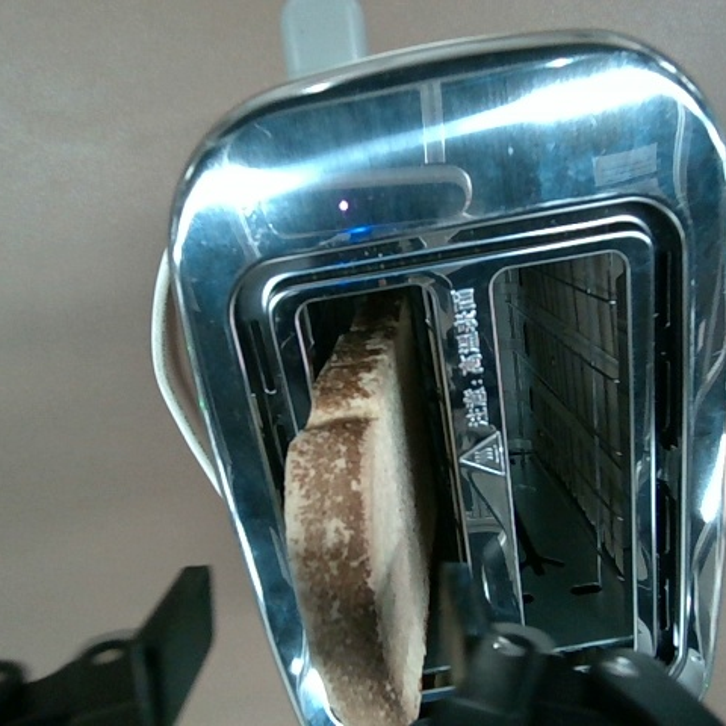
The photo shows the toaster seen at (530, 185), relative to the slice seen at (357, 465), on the right.
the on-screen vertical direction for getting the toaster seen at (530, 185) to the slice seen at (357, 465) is down
